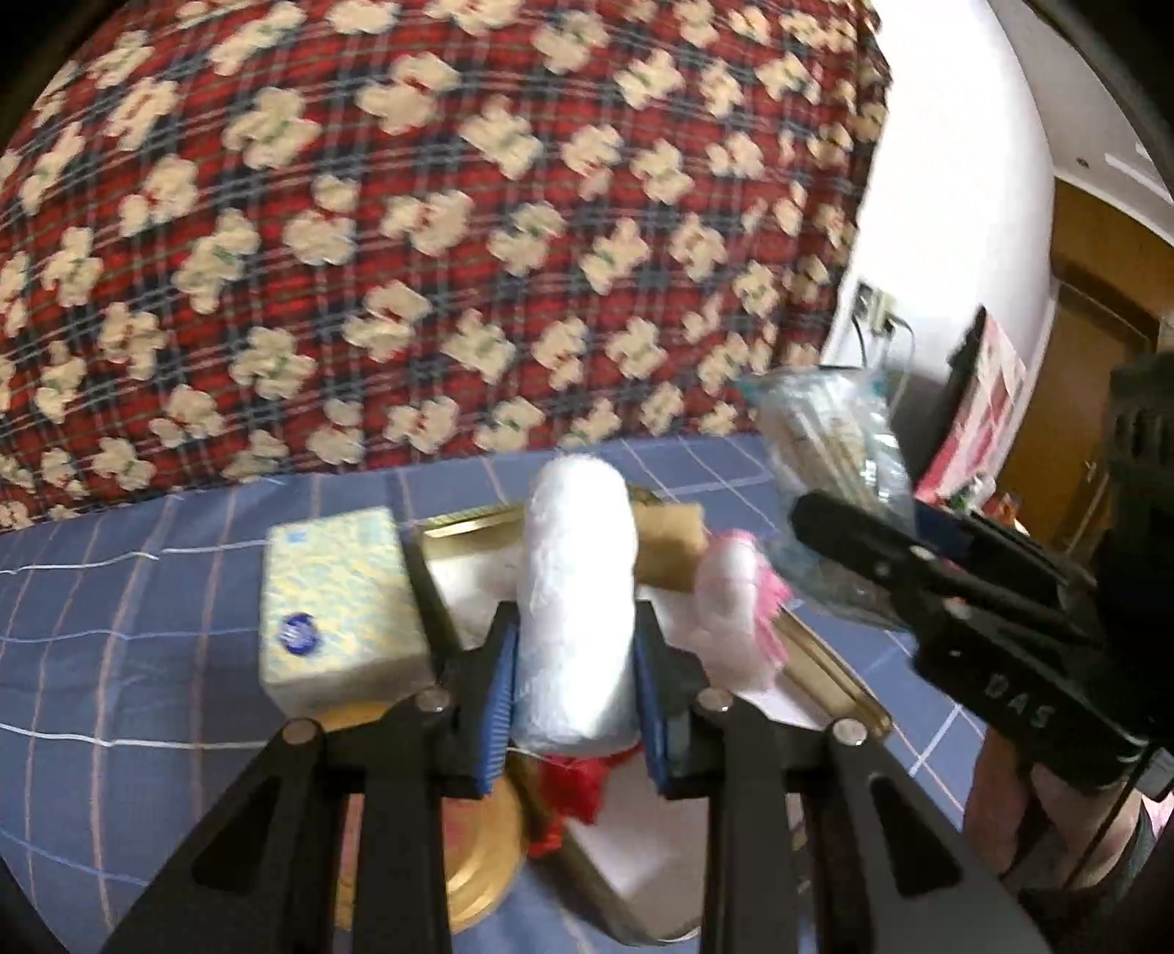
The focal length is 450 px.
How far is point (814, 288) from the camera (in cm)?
51.5
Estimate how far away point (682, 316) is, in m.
0.489
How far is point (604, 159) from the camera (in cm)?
33.9
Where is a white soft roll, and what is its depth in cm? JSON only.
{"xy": [577, 588], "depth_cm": 10.5}
